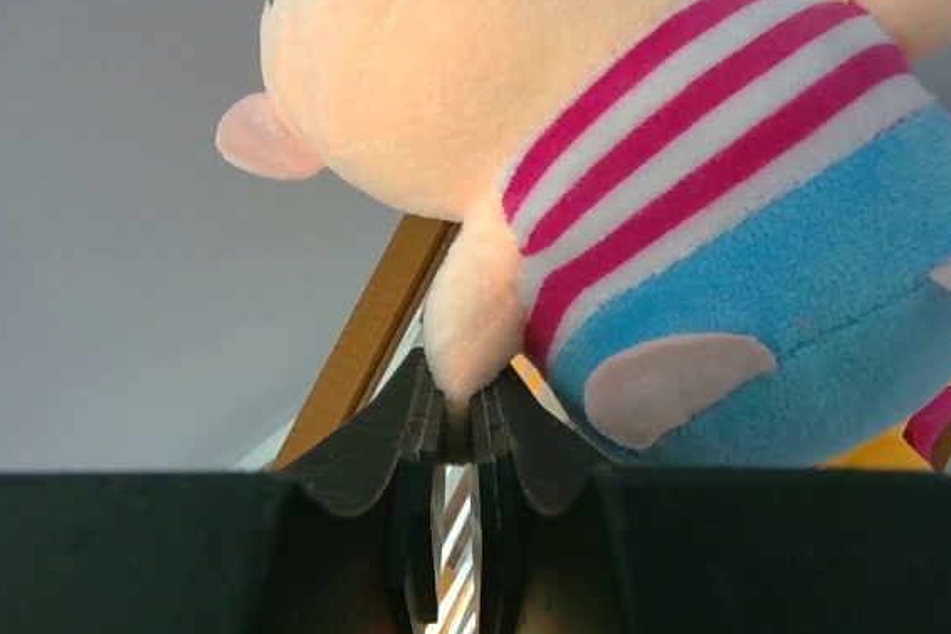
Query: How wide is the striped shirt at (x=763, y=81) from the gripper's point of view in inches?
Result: 1.2
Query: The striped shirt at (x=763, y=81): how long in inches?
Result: 2.4
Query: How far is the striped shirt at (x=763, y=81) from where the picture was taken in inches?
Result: 3.6
